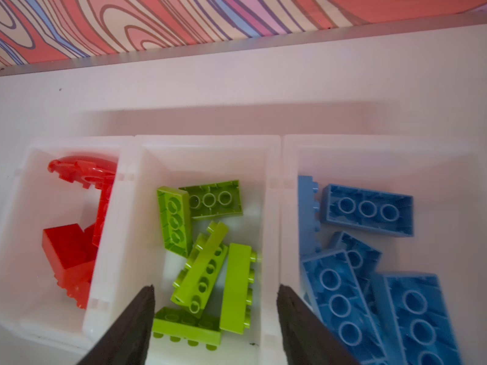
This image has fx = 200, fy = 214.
Stitching this image onto the right end of a panorama, would the blue brick near (373, 210) sit nearer the stitch line than the far edge?
No.
If the blue brick near (373, 210) were pushed directly away from the green lego near (215, 199), would it move to the right or left in the image?
Right.
